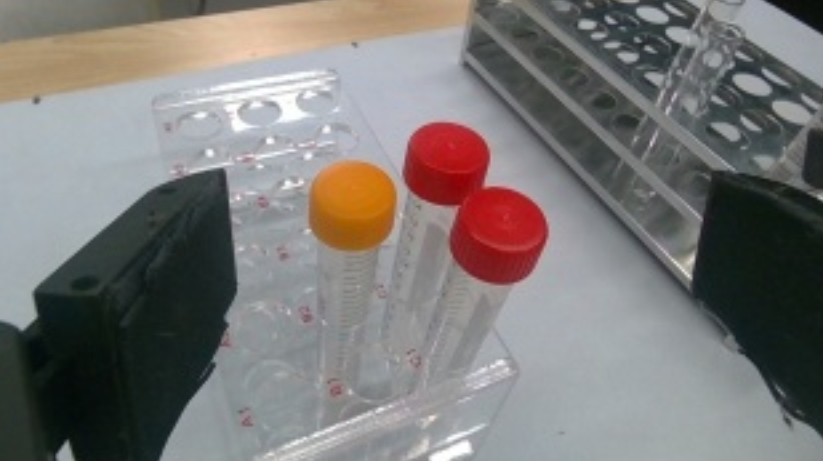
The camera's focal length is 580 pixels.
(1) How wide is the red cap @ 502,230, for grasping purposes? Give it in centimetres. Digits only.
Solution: 2.0
